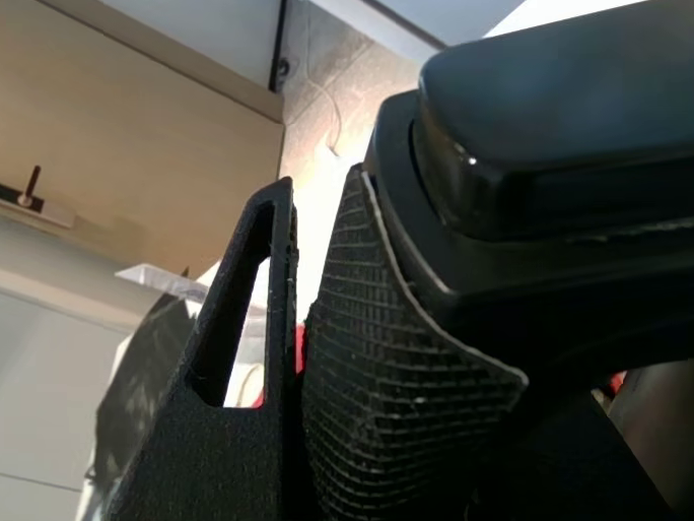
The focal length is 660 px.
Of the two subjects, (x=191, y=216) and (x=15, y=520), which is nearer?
(x=15, y=520)

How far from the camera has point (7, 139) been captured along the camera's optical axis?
90.61 inches

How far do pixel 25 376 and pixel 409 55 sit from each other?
60.23 inches

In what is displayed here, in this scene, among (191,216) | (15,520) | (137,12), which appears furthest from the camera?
(137,12)

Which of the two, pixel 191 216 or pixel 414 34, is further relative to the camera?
pixel 191 216

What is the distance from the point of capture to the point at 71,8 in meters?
2.70

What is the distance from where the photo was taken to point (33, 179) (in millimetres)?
2286

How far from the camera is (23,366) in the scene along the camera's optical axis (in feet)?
6.36

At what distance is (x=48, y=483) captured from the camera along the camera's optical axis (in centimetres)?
186.7

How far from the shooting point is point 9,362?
191.2 centimetres

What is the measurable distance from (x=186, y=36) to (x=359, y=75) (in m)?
1.08

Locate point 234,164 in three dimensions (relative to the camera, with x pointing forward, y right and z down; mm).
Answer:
(2939, -514, -437)

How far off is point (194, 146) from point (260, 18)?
1233 millimetres

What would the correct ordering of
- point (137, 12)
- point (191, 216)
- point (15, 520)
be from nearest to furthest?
1. point (15, 520)
2. point (191, 216)
3. point (137, 12)

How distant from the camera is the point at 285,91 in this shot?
3.37m

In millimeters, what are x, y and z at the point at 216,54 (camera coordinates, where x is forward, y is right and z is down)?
(3321, -680, -1067)

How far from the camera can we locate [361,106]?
2596 millimetres

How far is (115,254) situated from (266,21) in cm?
189.0

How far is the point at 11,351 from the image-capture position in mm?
1926

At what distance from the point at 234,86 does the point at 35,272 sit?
1.36 meters

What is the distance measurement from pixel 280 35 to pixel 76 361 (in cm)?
236.7

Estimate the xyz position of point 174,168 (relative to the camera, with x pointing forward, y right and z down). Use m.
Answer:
(2.732, -0.739, -0.392)
